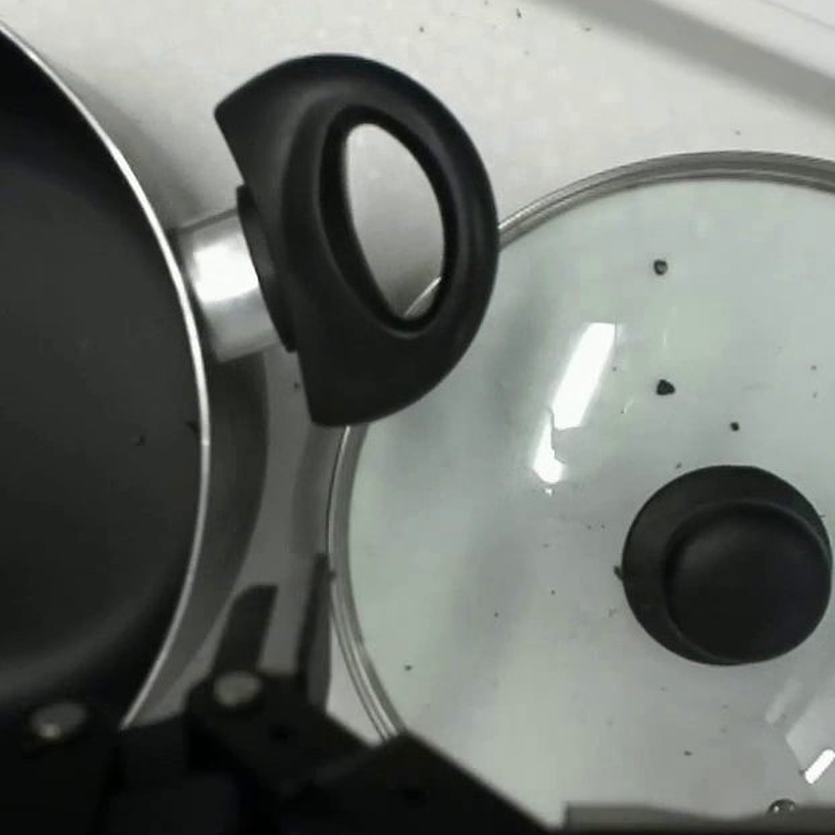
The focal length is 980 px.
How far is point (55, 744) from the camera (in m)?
0.103
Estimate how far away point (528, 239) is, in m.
0.332
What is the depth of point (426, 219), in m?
0.337
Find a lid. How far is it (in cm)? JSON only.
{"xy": [768, 395], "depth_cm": 32.8}
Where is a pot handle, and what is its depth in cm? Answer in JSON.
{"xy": [375, 355], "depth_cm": 23.0}
